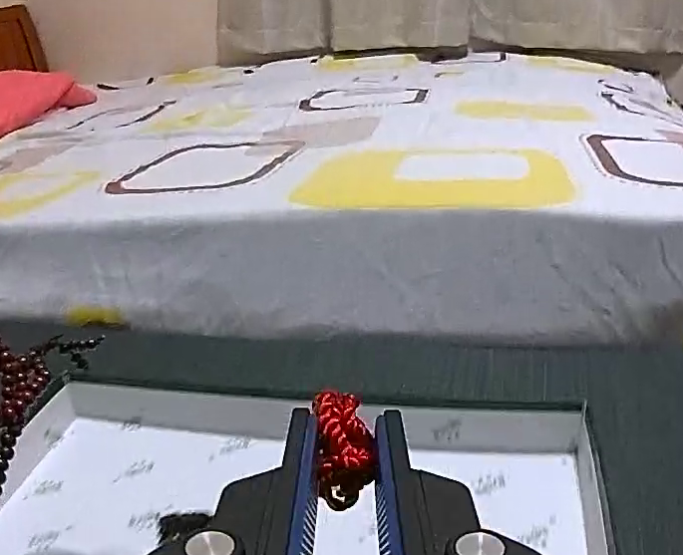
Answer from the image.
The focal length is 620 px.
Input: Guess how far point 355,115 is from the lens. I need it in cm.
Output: 94.5 cm.
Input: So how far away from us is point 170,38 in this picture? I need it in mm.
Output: 1971 mm.
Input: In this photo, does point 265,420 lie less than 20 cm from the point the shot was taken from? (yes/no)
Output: No.
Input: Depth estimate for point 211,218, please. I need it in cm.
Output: 55.0 cm.
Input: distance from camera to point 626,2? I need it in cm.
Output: 150.6 cm.
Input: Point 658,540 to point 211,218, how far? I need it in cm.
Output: 44.3 cm.
